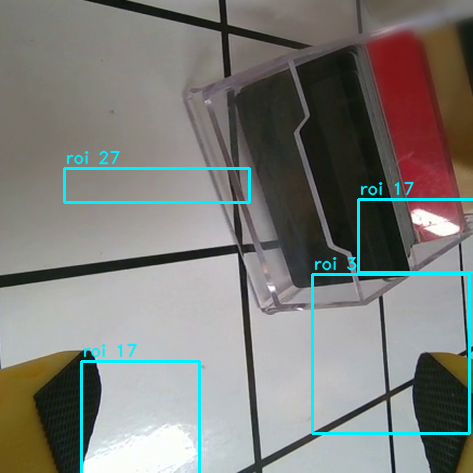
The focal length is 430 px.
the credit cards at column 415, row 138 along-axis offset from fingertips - 4.2 inches.
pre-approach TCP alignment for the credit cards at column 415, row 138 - Right 2.6 inches / up 0.9 inches.
